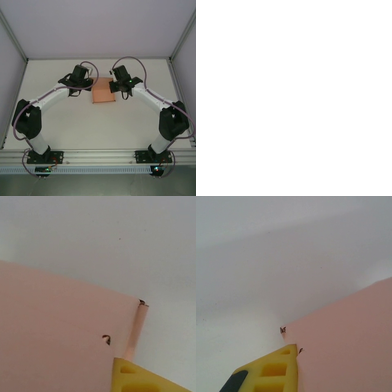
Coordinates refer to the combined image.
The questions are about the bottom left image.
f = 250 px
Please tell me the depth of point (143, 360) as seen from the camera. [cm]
approximately 22.9 cm
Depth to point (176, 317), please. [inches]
approximately 9.2 in
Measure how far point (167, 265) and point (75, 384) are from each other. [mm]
approximately 193 mm
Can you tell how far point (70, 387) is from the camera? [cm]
approximately 7.2 cm
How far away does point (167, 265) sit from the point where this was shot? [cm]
approximately 24.2 cm
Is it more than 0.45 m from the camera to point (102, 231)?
no
